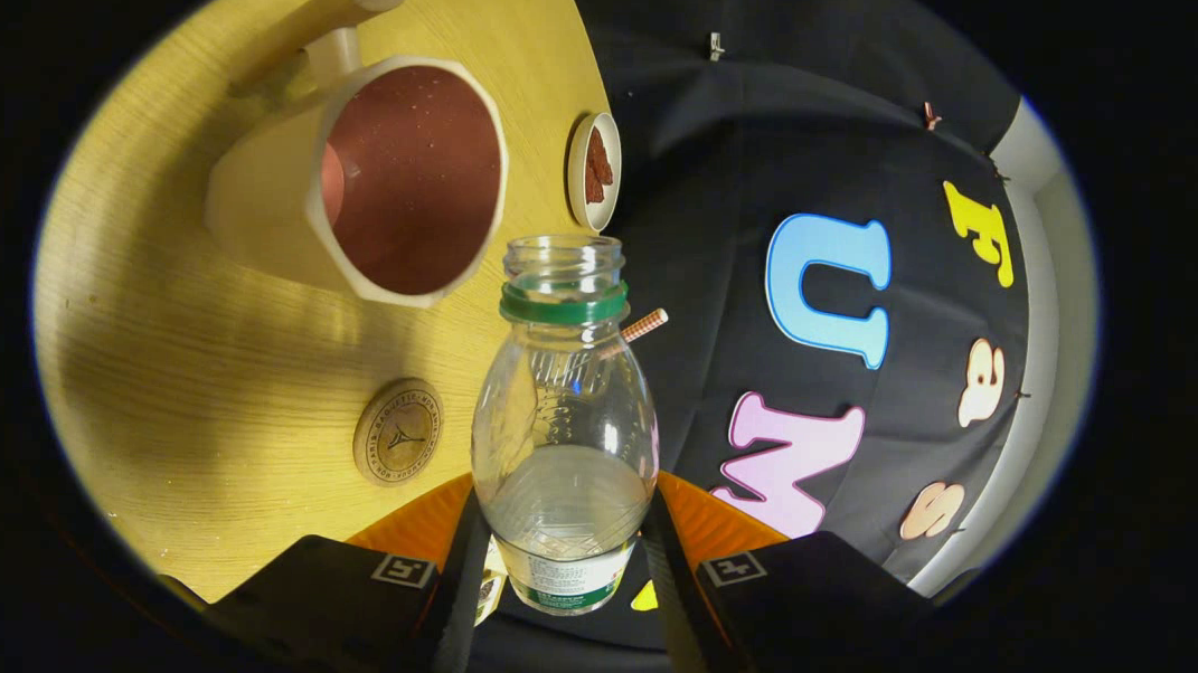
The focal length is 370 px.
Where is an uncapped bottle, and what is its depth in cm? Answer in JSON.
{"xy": [564, 432], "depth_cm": 9.1}
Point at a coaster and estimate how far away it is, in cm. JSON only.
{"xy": [398, 432], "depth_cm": 22.4}
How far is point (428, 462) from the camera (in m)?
0.261
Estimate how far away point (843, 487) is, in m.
0.520
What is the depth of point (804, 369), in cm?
58.3
